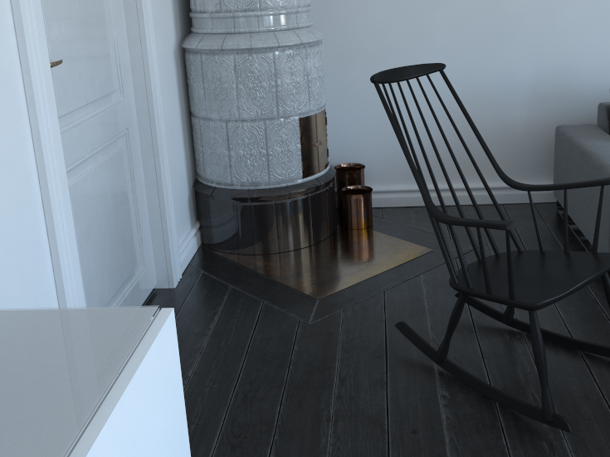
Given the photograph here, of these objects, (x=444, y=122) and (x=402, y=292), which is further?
(x=444, y=122)

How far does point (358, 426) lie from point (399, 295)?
36.6 inches

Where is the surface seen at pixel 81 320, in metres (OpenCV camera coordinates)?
(-3.05, 1.24, 10.31)

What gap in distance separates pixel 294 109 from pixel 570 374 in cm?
176

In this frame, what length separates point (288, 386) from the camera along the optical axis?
2.55m

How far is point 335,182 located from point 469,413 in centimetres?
212

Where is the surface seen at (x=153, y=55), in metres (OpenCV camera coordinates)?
(-0.65, -0.74, 3.08)

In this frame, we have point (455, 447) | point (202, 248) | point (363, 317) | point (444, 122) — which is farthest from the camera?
point (444, 122)

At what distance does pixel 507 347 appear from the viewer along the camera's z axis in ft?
8.81

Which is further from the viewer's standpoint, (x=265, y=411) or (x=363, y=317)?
(x=363, y=317)

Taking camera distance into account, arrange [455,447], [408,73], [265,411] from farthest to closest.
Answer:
[408,73]
[265,411]
[455,447]

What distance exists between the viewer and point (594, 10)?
12.4 feet

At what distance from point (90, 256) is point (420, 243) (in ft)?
5.59

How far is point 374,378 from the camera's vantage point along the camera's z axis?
2.55 meters

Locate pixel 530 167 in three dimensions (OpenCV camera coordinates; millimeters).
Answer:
(1289, -349, 4108)

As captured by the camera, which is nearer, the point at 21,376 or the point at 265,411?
the point at 265,411

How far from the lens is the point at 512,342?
2.71 metres

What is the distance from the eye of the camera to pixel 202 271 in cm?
354

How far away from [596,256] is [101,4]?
2.00m

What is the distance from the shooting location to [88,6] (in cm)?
260

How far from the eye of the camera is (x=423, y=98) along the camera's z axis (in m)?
4.03

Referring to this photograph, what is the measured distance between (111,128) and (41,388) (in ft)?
25.5

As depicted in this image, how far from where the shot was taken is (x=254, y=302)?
3.18 metres
